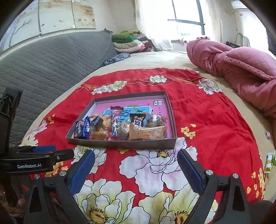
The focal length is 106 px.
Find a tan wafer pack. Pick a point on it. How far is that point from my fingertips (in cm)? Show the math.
Where the fingertips would meet: at (137, 149), depth ~ 12.9 cm
Tan wafer pack: at (148, 132), depth ~ 21.1 cm
Ahead = object depth - fingertip depth = 21.1 - 12.9 = 8.2 cm
Right of the fingertips ~ 2.3 cm
Down from the fingertips ~ -1.4 cm
Distance = sqrt(ahead**2 + right**2 + down**2) = sqrt(8.2**2 + 2.3**2 + (-1.4)**2) = 8.6 cm
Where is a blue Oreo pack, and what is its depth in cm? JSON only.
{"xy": [83, 128], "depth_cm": 26.3}
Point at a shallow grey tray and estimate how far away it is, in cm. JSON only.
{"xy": [121, 144], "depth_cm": 23.3}
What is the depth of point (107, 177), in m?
0.193
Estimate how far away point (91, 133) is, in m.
0.265
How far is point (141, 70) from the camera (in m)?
0.656
